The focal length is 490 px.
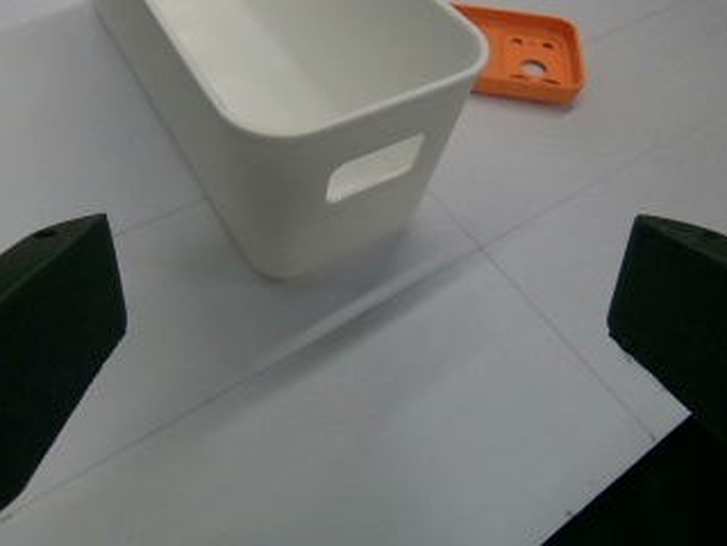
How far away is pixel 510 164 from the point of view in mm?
275

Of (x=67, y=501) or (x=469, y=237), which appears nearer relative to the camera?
(x=67, y=501)

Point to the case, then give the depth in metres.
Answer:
[528,53], 0.328 metres

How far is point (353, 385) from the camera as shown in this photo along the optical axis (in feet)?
0.651

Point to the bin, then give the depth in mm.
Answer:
[307,103], 279 mm

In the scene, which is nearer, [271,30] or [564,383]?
[564,383]

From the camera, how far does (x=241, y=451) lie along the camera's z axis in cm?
17.9

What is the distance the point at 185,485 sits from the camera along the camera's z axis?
0.170 meters

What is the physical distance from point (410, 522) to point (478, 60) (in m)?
0.160

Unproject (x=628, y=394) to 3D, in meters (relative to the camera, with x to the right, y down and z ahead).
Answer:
(0.110, 0.051, 0.212)

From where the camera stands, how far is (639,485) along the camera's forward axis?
195 millimetres

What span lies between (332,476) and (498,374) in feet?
0.264

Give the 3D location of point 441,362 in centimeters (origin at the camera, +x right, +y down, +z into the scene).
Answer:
(3.2, 3.8, 20.9)

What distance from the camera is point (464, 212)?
25.4 centimetres

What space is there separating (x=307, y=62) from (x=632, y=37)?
9.26 inches

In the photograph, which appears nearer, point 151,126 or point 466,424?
point 466,424

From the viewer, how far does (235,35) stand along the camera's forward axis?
0.304 metres

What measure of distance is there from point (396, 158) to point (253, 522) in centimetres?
17.7

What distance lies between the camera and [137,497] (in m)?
0.166
